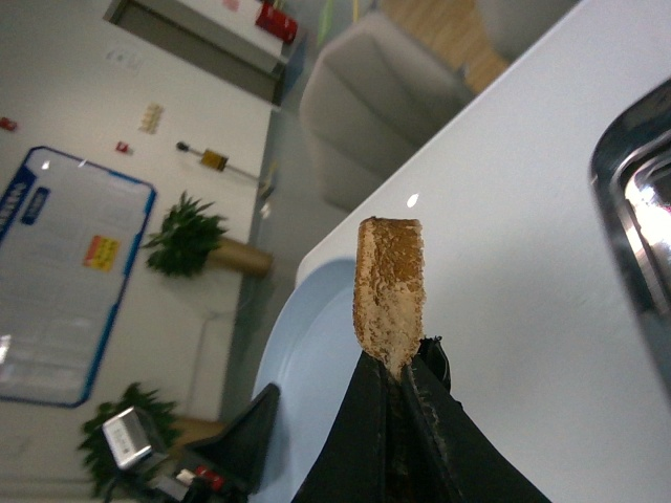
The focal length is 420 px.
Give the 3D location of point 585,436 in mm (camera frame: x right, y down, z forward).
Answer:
(237, 172, 394)

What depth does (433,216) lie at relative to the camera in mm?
687

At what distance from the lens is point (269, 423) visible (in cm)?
31.7

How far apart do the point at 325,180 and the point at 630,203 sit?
850 mm

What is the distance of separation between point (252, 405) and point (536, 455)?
304mm

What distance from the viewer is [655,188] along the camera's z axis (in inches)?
9.02

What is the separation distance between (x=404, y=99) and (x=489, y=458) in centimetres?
92.0

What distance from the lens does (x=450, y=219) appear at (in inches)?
25.58

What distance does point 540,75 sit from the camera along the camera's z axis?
1.897 ft

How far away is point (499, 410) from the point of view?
1.570 feet

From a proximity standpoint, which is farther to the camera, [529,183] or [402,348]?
[529,183]

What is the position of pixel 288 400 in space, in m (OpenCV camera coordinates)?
(-0.038, 0.113, 0.325)

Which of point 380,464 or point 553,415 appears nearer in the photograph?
point 380,464

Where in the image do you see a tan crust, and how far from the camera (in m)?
(390, 278), 0.098 m

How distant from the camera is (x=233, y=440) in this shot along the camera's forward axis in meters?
0.306

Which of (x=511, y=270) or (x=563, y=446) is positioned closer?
(x=563, y=446)

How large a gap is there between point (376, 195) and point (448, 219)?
0.231 meters

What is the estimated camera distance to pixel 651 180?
0.761 feet
